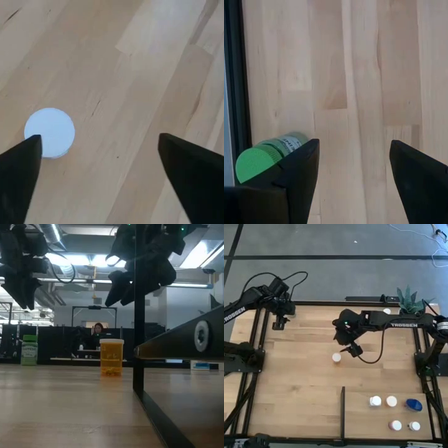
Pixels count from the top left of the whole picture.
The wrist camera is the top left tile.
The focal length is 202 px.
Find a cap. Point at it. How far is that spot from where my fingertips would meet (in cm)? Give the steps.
Where the fingertips would meet: pixel (102, 145), depth ≈ 10.9 cm
Cap: pixel (49, 132), depth ≈ 17.9 cm
Ahead = object depth - fingertip depth = 17.9 - 10.9 = 7.0 cm
Right of the fingertips ≈ -4.0 cm
Down from the fingertips ≈ 0.0 cm
Total distance = √(ahead² + right² + down²) = √(7.0² + (-4.0)² + 0.0²) = 8.1 cm
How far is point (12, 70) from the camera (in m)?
0.258
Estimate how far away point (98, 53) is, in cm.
28.4
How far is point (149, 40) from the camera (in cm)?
30.5
